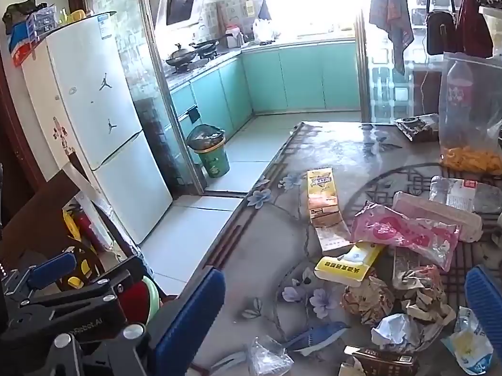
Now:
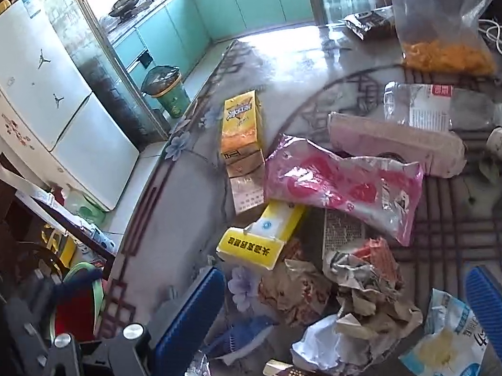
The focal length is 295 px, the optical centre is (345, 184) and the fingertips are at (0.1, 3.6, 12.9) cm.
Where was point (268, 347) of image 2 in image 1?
[340, 342]
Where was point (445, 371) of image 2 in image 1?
[468, 357]
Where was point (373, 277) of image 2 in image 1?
[430, 284]
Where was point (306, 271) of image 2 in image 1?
[381, 285]
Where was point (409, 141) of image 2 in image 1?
[447, 215]
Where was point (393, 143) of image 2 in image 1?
[436, 215]
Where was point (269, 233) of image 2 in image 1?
[358, 260]
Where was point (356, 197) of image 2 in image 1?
[417, 243]
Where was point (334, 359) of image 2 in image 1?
[401, 337]
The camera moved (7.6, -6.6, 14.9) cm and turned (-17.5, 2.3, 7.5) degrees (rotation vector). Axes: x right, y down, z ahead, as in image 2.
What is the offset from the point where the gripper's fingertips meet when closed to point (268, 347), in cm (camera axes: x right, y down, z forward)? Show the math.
In image 1: (340, 342)
Lens distortion: significant, but it mostly cancels in the depth
Corrected for the turn = (340, 342) rotated by (17.5, -2.3, -7.5) degrees = (342, 240)
Parallax in y = 240 - 347 = -107 px
Pixels from centre = 240 - 184 = 56 px
Depth = (focal length * move down - pixels from centre * move ahead) / parallax = (295 * (-6.6) - 56 * 14.9) / (-107) = (-1947 - 834.4) / (-107) = -2781.4 / (-107) = 26.0 cm
Right of the camera: about -7.9 cm
Down from the camera: about 16.6 cm
Offset = (right, down, depth) - fingertips = (-7.9, 16.6, 26.0) - (0.1, 3.6, 12.9) = (-8.0, 13.0, 13.1) cm
Would the fingertips close on that exact spot? no
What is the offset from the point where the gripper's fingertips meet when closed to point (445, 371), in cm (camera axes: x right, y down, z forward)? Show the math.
In image 1: (468, 357)
Lens distortion: significant, but it mostly cancels in the depth
Corrected for the turn = (468, 357) rotated by (17.5, -2.3, -7.5) degrees = (455, 236)
Parallax in y = 236 - 371 = -135 px
Pixels from centre = 236 - 184 = 52 px
Depth = (focal length * move down - pixels from centre * move ahead) / parallax = (295 * (-6.6) - 52 * 14.9) / (-135) = (-1947 - 774.8) / (-135) = -2721.8 / (-135) = 20.2 cm
Right of the camera: about 8.4 cm
Down from the camera: about 15.9 cm
Offset = (right, down, depth) - fingertips = (8.4, 15.9, 20.2) - (0.1, 3.6, 12.9) = (8.3, 12.3, 7.3) cm
Would the fingertips close on that exact spot? no
